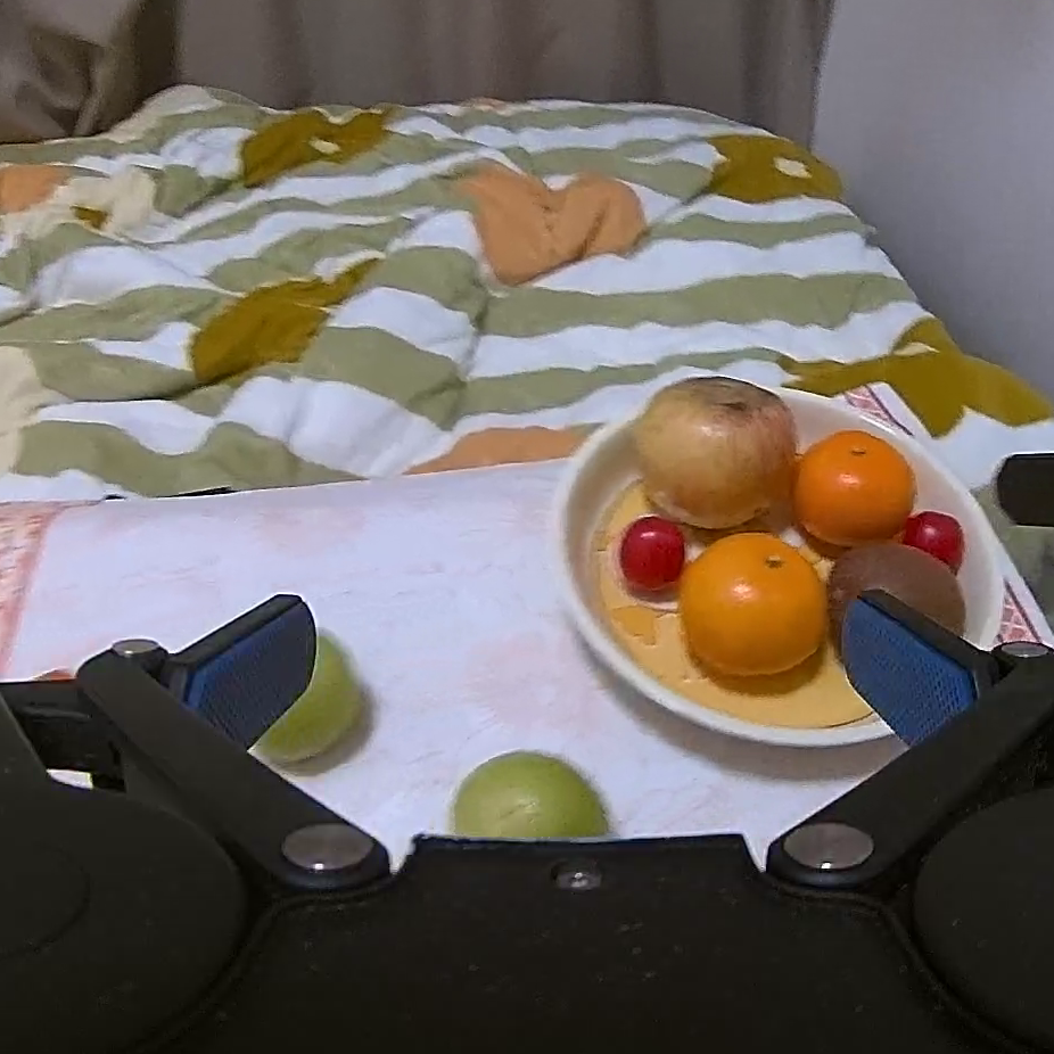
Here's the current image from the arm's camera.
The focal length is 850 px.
Question: Cropping steadily from the left border, which object starts losing pixels first: the smaller orange near column 854, row 487 or the red fruit near column 651, row 553?
Answer: the red fruit

Question: Would sliding the smaller orange near column 854, row 487 rightward in the image start closing the horizontal gap to the red fruit near column 651, row 553?
Answer: no

